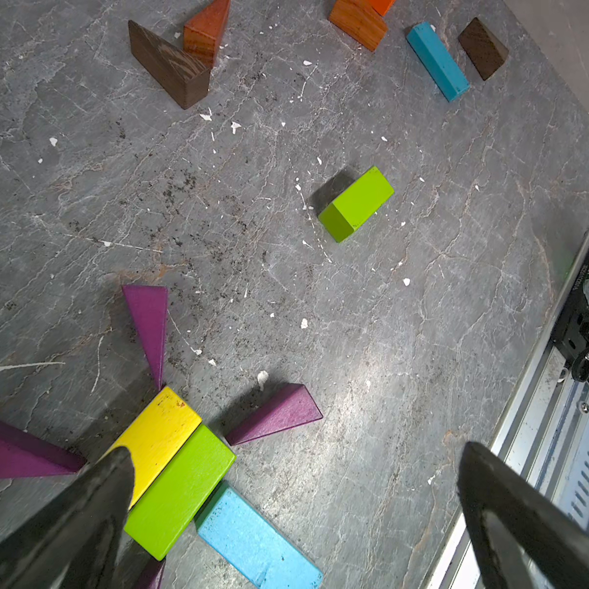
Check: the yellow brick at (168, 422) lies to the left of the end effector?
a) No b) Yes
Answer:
b)
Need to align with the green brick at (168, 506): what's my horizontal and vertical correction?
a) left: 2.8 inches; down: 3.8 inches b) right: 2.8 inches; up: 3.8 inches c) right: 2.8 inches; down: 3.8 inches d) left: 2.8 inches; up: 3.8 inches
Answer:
a)
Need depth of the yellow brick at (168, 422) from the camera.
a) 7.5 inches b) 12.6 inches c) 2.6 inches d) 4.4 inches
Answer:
a)
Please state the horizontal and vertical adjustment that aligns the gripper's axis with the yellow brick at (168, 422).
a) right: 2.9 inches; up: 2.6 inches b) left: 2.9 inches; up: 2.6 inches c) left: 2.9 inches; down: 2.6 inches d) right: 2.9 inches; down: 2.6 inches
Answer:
c)
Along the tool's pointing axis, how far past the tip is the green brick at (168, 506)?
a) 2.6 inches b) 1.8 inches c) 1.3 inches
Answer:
b)
